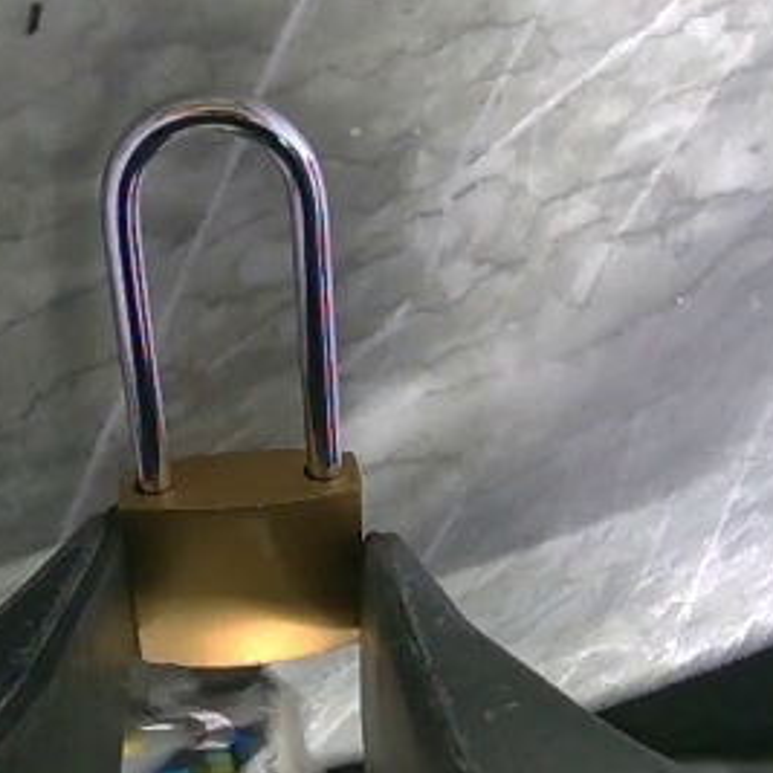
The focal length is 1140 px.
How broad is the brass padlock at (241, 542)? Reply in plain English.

The true width of the brass padlock at (241, 542) is 2.5 cm.

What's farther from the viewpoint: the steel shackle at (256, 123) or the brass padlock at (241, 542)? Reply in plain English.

Between the brass padlock at (241, 542) and the steel shackle at (256, 123), the one that lies farther from the camera is the brass padlock.

